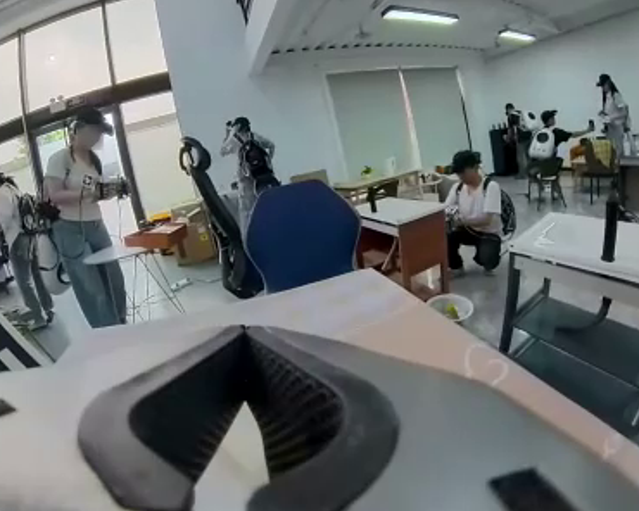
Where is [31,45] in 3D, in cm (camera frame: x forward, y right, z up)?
(154.2, -429.6, 306.4)

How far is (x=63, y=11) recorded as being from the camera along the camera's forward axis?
5.092ft

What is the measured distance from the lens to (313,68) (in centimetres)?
330.2

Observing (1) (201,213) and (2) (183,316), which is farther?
(1) (201,213)

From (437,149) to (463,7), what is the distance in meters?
2.476

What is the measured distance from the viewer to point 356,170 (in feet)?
13.312

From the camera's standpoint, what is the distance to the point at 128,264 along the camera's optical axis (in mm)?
2944

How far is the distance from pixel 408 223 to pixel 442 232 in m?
0.282

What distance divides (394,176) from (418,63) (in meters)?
2.542

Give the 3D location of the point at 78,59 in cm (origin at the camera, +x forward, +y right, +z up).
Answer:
(201.7, -342.8, 277.1)

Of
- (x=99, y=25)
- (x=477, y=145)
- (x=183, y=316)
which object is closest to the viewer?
(x=183, y=316)

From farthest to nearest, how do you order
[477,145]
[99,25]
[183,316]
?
1. [477,145]
2. [99,25]
3. [183,316]

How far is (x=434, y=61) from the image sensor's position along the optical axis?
4035mm

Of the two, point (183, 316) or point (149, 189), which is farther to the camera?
point (149, 189)

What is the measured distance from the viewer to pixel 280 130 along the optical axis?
11.128 feet

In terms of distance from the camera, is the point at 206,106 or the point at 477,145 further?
the point at 477,145

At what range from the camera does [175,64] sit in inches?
99.74

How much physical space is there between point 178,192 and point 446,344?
3806 millimetres

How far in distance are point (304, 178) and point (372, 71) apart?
86.81 inches

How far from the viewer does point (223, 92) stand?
2921 mm

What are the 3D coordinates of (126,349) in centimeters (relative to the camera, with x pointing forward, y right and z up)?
(35.6, -30.3, -17.3)

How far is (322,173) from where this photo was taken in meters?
3.785

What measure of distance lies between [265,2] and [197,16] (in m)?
1.719
